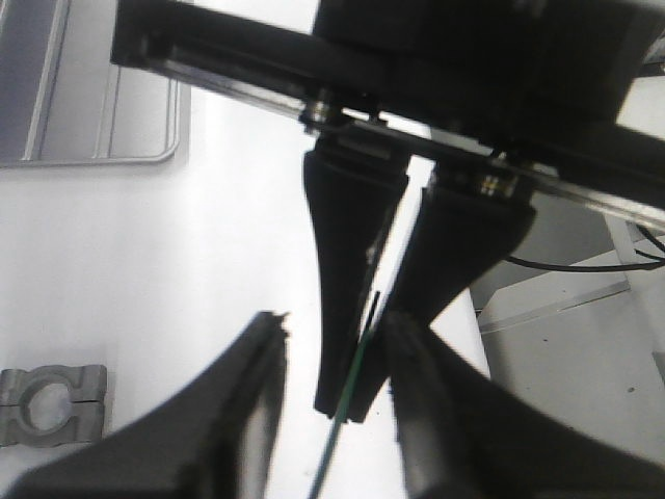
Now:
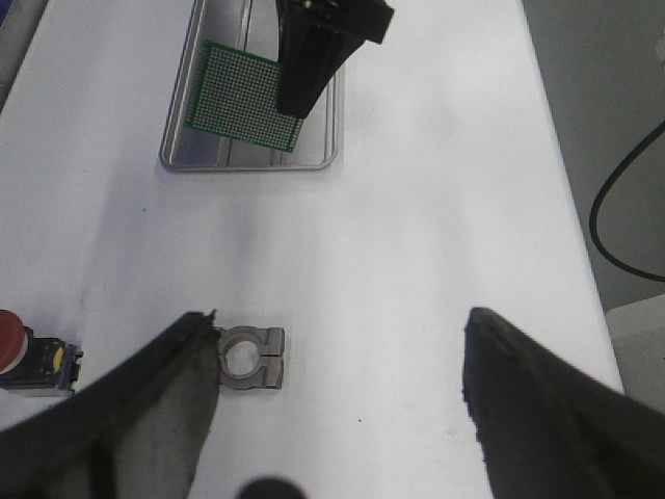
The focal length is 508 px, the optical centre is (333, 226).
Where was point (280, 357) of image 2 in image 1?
[97, 402]
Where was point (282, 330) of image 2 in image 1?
[101, 367]
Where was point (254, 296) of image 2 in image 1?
[68, 325]
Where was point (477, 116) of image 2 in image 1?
hidden
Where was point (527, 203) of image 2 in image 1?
hidden
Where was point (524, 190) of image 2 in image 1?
hidden
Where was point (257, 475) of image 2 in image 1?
out of view
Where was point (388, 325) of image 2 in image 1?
hidden
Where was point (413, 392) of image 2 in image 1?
hidden
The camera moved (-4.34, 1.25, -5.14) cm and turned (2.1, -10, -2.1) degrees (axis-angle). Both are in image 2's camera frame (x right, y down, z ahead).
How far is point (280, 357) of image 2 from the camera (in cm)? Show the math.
In image 1: (97, 402)
Lens distortion: small
Without the rotation = (97, 402) rotated by (-2.1, 10, 2.1) degrees = (189, 404)
Shift in x = 189 - 280 = -91 px
Pixels from centre = 189 - 333 = -144 px
Depth = (focal length * move right - pixels from centre * move ahead) / shift = (508 * (-4.34) - (-144) * (-5.14)) / (-91) = (-2204.72 - 740.16) / (-91) = -2944.88 / (-91) = 32.4 cm
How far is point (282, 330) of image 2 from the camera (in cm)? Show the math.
In image 1: (101, 367)
Lens distortion: small
Without the rotation = (101, 367) rotated by (-2.1, 10, 2.1) degrees = (194, 371)
Shift in x = 194 - 282 = -88 px
Pixels from centre = 194 - 333 = -139 px
Depth = (focal length * move right - pixels from centre * move ahead) / shift = (508 * (-4.34) - (-139) * (-5.14)) / (-88) = (-2204.72 - 714.46) / (-88) = -2919.18 / (-88) = 33.2 cm
